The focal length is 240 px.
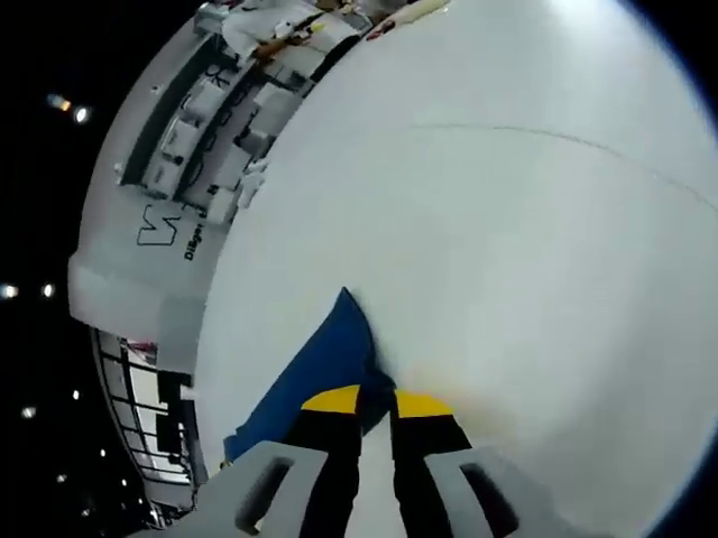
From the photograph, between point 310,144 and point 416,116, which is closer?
point 416,116

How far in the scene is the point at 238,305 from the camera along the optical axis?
0.446m

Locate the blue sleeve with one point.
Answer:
(319, 363)

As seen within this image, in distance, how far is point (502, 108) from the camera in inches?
5.16

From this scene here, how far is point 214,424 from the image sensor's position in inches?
18.98

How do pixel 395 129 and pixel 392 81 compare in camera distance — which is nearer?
pixel 395 129

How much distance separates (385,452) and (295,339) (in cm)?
15.3

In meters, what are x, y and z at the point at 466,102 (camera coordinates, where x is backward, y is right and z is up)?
(-0.159, 0.085, 0.163)

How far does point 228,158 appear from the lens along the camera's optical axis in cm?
159.5

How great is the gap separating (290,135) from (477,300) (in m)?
0.748

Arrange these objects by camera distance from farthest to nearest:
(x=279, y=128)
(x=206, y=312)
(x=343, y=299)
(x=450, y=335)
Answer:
(x=279, y=128), (x=206, y=312), (x=343, y=299), (x=450, y=335)

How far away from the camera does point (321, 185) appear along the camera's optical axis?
29.9 cm

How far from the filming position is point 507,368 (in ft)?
0.326

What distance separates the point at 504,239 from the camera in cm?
11.8

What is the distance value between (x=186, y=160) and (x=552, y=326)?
2.050 metres

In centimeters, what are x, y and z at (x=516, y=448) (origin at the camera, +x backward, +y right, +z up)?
(-8.0, 7.2, -8.4)

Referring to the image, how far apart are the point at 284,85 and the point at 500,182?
263.3cm

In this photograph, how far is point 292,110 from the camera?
1344mm
